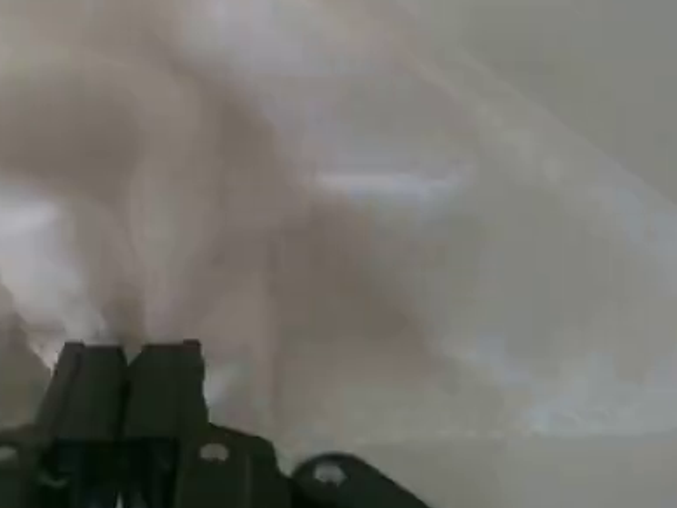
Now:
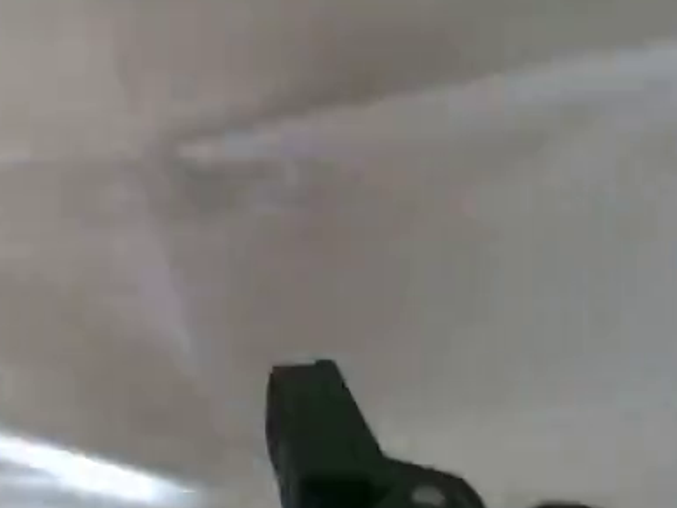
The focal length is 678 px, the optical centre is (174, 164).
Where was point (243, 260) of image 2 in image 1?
out of view
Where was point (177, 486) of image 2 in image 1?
out of view
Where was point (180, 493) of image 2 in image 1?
out of view
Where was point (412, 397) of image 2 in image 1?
out of view
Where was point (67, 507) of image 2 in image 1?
out of view
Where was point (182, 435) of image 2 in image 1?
out of view
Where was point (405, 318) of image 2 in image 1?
out of view
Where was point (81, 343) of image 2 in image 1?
out of view
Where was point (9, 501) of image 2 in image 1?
out of view
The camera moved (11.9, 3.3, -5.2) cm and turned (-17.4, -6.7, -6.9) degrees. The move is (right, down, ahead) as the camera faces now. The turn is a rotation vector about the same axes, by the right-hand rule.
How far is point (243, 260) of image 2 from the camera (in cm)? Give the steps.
In image 1: out of view, so can't triangulate
Depth by eye: about 29.3 cm
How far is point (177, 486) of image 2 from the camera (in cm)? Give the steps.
In image 1: out of view, so can't triangulate
Depth by eye: about 36.4 cm
